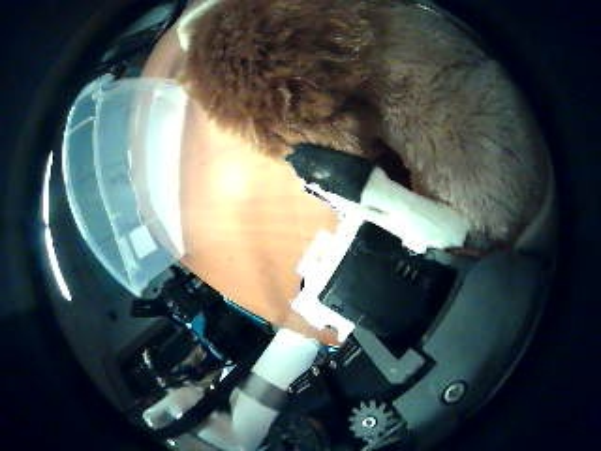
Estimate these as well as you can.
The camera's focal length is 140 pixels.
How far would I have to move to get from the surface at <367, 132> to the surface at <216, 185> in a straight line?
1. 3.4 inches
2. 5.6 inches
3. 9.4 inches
2
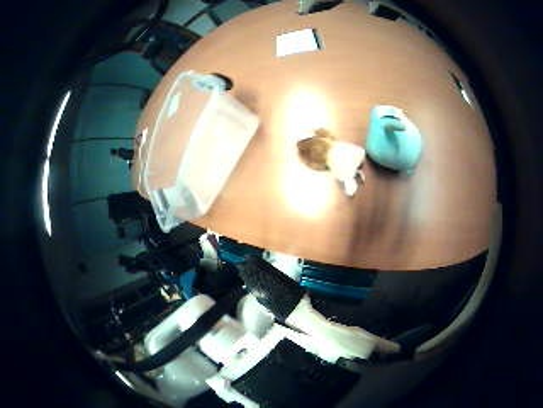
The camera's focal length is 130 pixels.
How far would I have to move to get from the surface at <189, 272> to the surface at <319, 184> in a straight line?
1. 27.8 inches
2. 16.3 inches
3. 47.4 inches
1
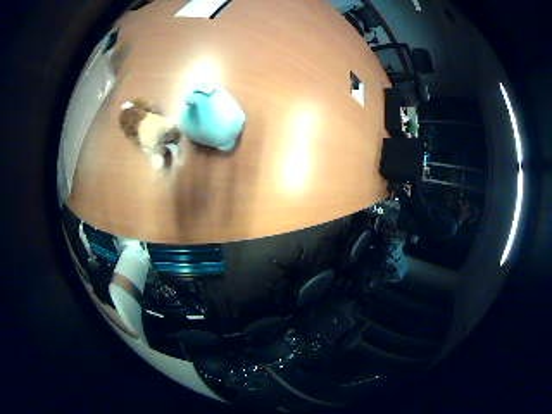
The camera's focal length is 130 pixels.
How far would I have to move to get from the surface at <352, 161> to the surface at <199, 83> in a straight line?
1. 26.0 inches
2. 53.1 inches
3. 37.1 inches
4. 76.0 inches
1
